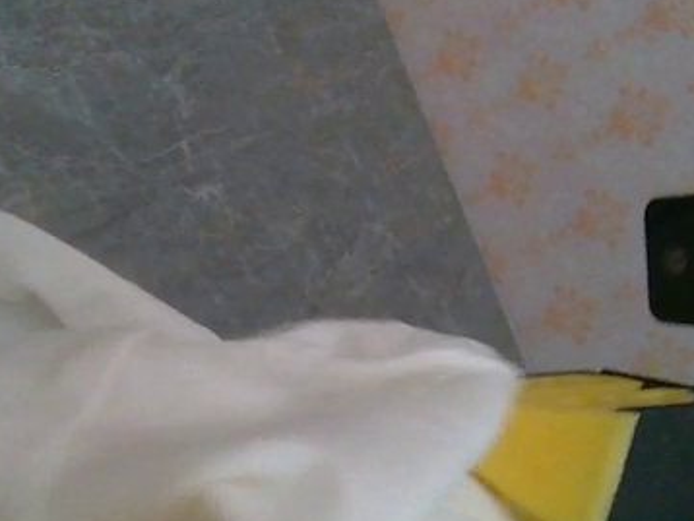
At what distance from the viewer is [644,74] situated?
0.71 m

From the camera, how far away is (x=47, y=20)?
388mm

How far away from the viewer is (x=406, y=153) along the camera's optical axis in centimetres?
68.3

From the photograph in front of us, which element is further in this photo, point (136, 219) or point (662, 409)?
point (136, 219)

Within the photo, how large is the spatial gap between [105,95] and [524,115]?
18.65 inches

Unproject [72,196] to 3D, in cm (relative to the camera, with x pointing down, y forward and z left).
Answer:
(-3.1, 35.4, 13.1)

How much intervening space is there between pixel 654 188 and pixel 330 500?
2.255ft

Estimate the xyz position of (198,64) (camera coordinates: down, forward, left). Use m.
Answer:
(-0.124, 0.483, 0.095)

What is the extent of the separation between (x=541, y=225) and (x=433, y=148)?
0.13 meters

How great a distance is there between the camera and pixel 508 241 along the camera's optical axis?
0.78m

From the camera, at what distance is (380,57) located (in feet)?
2.38

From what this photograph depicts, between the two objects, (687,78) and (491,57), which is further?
(491,57)

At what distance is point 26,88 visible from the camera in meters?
0.36

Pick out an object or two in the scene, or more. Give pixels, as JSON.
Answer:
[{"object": "cloth", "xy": [30, 415]}]

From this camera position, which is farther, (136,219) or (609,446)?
(136,219)

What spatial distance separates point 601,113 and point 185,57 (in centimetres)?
41.7

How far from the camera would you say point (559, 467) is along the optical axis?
7.30 inches

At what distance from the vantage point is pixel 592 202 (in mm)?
735
